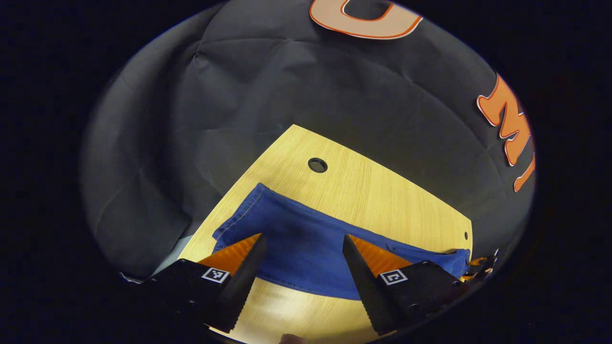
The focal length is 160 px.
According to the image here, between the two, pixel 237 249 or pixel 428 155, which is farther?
pixel 428 155

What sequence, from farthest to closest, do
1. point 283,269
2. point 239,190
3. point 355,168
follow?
point 355,168, point 239,190, point 283,269

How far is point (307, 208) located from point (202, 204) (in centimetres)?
64.4

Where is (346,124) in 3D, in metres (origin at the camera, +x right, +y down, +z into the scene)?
(0.115, -0.161, 0.402)

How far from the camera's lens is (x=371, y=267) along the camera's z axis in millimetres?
81

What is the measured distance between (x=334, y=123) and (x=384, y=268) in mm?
416

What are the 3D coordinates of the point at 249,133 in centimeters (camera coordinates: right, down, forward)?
(-19.2, -16.0, 47.8)

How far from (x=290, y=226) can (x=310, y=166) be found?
175 millimetres

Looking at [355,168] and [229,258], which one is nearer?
[229,258]

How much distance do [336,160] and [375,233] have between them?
9.33 inches

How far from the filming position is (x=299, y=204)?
0.29 m

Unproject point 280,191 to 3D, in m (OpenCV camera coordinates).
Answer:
(-0.050, 0.037, 0.301)

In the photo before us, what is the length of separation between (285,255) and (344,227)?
12.9 centimetres

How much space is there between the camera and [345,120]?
391 millimetres

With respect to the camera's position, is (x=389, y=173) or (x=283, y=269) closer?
(x=283, y=269)

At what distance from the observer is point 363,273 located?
78mm

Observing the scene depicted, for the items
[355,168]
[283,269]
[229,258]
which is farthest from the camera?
[355,168]

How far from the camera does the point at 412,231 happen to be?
31.3 cm

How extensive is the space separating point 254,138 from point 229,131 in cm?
9.3

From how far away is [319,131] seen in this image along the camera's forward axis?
1.500ft

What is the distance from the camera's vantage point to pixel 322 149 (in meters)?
0.43

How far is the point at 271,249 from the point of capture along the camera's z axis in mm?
215

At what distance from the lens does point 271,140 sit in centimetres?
51.5
